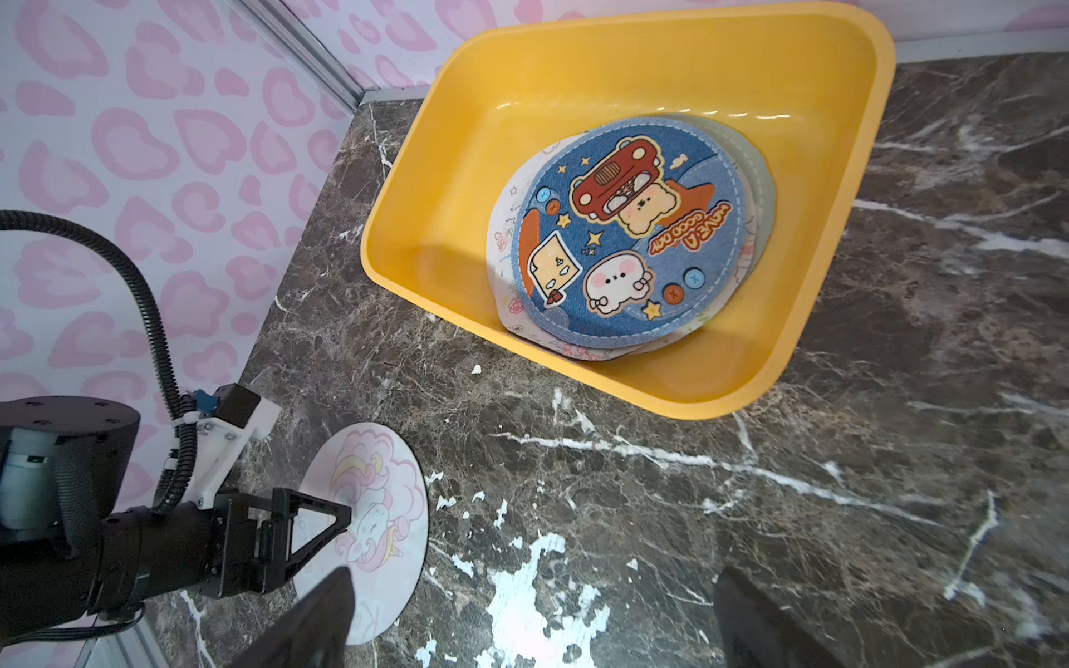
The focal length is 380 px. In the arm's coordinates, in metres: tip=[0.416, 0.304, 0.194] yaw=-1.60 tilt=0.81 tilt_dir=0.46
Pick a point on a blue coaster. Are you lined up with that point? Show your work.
Blue coaster: pixel (629, 240)
Spot straight below the gripper: (657, 476)
Gap right in the picture: about -0.008 m
Gap up in the picture: about 0.159 m
Picture right, in the arm's axes = (cos(yaw), sin(yaw)) = (cos(-1.60), sin(-1.60)) = (-0.029, -1.000)
Picture up, in the arm's axes = (-sin(yaw), cos(yaw)) = (1.000, -0.029)
Move = gap right * picture right + gap up * picture up = -0.008 * (-0.029, -1.000) + 0.159 * (1.000, -0.029) = (0.159, 0.003) m
Goal = tip + move = (0.416, 0.304) + (0.159, 0.003) = (0.575, 0.307) m
Length of the move = sqrt(0.159^2 + 0.003^2) = 0.159 m
Lined up (within 0.02 m)? 0.159 >= 0.02, so no
